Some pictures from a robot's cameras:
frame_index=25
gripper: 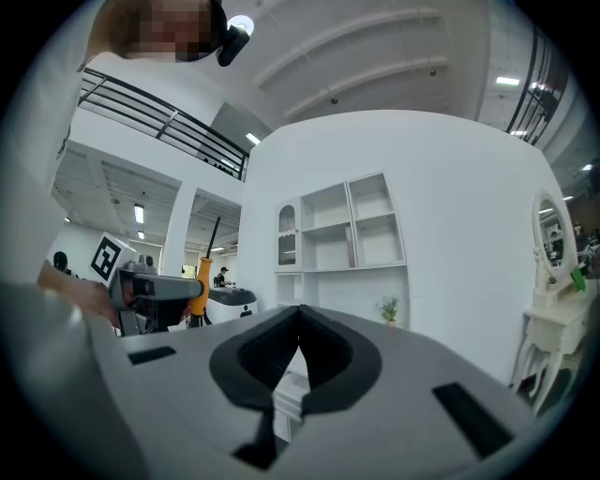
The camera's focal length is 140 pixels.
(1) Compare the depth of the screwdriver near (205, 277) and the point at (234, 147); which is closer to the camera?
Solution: the screwdriver near (205, 277)
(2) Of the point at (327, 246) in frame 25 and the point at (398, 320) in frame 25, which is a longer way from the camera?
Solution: the point at (327, 246) in frame 25
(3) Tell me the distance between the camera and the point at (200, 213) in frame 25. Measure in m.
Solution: 2.69 m
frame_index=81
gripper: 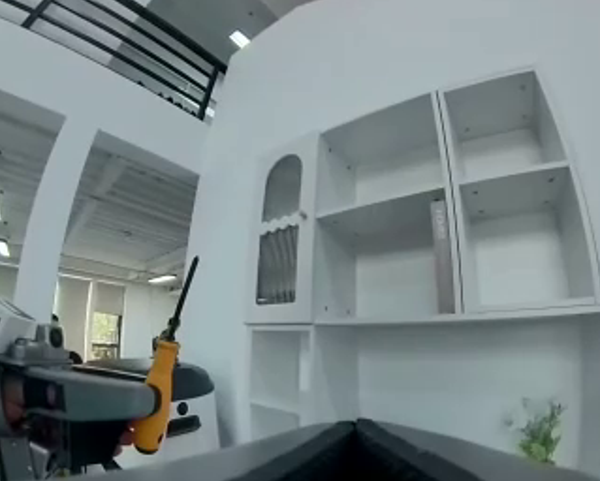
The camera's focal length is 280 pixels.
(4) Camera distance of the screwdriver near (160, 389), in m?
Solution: 0.20 m
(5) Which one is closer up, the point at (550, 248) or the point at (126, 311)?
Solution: the point at (550, 248)
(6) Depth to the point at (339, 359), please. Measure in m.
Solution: 0.80 m
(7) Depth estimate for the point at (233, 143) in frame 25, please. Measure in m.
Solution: 2.36 m
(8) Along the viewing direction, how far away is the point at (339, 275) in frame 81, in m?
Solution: 0.89 m
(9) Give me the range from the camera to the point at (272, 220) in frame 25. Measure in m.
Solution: 1.69 m
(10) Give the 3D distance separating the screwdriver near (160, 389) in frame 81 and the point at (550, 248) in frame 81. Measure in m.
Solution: 0.87 m
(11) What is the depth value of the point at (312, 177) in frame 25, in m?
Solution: 1.45 m
